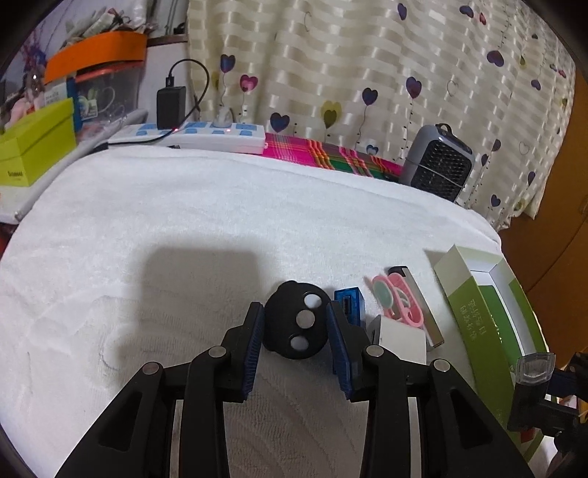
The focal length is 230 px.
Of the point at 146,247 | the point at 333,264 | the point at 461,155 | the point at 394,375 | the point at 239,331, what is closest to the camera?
the point at 394,375

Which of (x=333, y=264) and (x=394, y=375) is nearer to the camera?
(x=394, y=375)

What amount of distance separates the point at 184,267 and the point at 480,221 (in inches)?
18.21

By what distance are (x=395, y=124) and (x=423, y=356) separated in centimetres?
60.1

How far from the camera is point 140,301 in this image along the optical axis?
0.114 m

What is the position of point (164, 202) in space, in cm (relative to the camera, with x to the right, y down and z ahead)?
(-11.3, -4.2, 17.3)

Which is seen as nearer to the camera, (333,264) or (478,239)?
(333,264)

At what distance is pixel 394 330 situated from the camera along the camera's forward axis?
12.7 cm

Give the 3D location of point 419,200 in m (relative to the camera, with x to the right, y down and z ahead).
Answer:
(0.189, -0.073, 0.294)

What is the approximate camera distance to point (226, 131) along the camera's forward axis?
290 millimetres

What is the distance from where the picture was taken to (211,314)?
124 millimetres

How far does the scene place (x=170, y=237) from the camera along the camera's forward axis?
5.94 inches

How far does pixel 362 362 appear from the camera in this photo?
0.233 feet

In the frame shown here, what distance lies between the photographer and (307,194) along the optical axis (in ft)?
0.746

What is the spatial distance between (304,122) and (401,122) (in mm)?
283

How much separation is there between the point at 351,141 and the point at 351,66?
201 mm

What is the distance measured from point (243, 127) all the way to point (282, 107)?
191mm

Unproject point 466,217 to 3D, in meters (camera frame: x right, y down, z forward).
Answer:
(0.297, -0.054, 0.302)

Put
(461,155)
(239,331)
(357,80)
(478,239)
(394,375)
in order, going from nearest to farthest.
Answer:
1. (394,375)
2. (239,331)
3. (461,155)
4. (478,239)
5. (357,80)

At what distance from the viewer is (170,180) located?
0.194 metres

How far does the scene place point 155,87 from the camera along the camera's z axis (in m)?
0.417

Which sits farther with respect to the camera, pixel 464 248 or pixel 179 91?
pixel 179 91

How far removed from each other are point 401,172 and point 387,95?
27.2 centimetres
